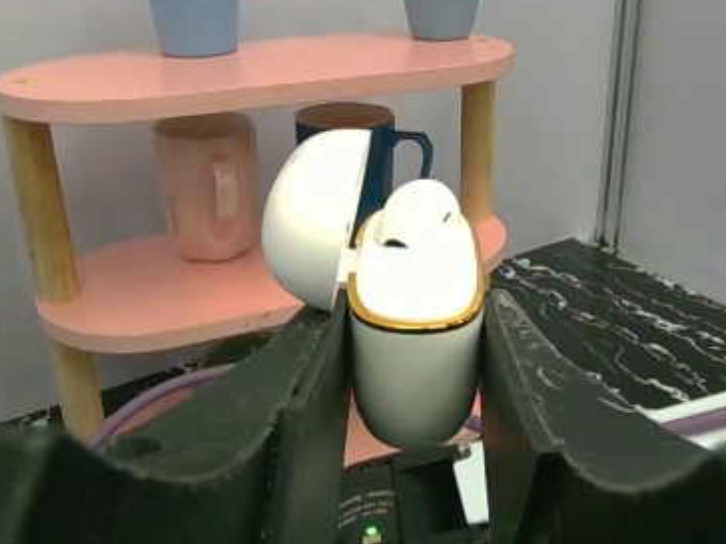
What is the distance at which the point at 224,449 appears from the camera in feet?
0.242

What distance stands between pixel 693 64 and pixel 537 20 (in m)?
0.215

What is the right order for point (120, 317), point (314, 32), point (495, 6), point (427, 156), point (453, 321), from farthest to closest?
point (495, 6) > point (314, 32) > point (427, 156) > point (120, 317) > point (453, 321)

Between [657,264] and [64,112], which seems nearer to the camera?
[64,112]

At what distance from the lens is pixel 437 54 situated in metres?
0.601

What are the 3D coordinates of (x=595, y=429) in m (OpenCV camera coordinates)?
(0.024, 0.016, 0.079)

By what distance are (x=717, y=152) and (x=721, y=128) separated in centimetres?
3.2

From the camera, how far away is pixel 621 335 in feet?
2.952

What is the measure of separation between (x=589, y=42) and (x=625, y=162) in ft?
0.636

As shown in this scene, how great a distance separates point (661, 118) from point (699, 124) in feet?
0.209

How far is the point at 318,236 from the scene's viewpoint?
120mm

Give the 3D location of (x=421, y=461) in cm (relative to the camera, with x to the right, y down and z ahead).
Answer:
(2.5, 7.7, 32.5)

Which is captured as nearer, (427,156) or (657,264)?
(427,156)

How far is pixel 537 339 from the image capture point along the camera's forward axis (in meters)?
0.112

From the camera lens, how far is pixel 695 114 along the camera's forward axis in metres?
0.987

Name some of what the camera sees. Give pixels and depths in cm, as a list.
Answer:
- charging case (417, 325): 11.9 cm

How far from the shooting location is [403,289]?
0.404 feet

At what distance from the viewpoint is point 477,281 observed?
0.128 meters
